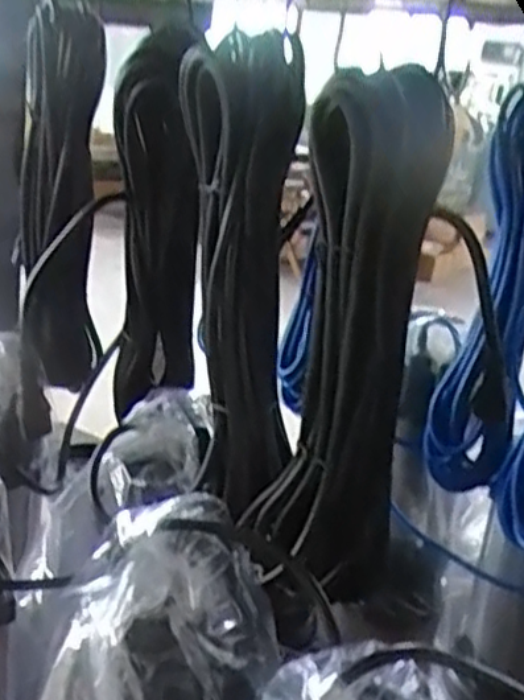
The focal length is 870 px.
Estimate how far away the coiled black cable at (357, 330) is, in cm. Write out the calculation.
Edge pixels: (418, 64), (329, 596)
Real span: about 33.2 cm
Span in pixels = sqrt((418 - 329)^2 + (596 - 64)^2) = 539 px
Depth = focal length * real span / span in pixels = 870 * 33.2 / 539 = 53.6 cm
